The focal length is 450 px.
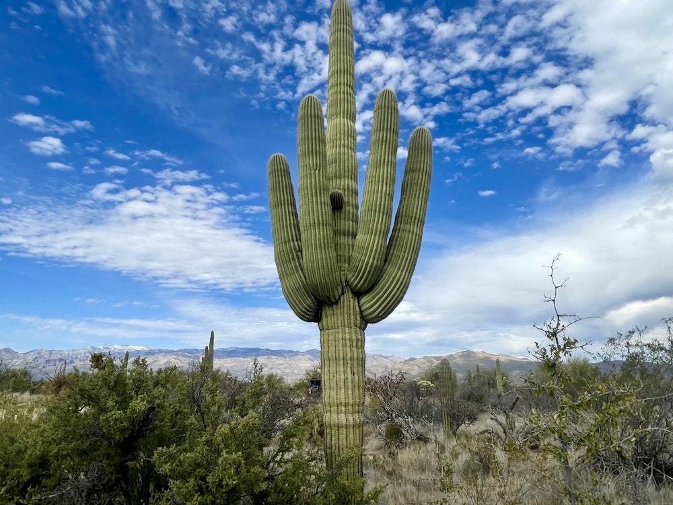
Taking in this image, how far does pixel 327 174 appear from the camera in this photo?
6395mm

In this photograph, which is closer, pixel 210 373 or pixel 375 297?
pixel 375 297

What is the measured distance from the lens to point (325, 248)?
5.83 meters

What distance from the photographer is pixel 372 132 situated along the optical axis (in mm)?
6594

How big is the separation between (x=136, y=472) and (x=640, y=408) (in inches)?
245

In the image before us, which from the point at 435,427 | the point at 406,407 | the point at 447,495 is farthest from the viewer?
the point at 406,407

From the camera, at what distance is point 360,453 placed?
16.9ft

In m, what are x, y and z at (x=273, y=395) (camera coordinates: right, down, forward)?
(-0.99, 2.24, 7.08)

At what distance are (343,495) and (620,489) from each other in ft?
12.4

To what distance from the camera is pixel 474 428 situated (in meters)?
12.4

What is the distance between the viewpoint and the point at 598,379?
11.8 m

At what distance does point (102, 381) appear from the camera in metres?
4.79

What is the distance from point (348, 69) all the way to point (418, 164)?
6.86 ft

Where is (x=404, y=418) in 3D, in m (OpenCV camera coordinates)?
(1.67, 4.11, 11.17)

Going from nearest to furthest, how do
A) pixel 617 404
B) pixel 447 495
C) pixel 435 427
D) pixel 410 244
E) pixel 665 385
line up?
1. pixel 617 404
2. pixel 447 495
3. pixel 410 244
4. pixel 665 385
5. pixel 435 427

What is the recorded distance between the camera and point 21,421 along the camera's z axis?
5.21 m

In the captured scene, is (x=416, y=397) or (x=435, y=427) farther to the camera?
(x=416, y=397)

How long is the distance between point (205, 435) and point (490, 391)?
1701cm

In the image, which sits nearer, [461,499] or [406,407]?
[461,499]

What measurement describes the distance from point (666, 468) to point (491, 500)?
3267mm

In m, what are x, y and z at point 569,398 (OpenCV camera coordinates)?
(2.02, 1.27, 3.91)

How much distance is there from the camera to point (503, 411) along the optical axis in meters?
9.91

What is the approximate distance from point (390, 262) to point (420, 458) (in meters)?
4.32
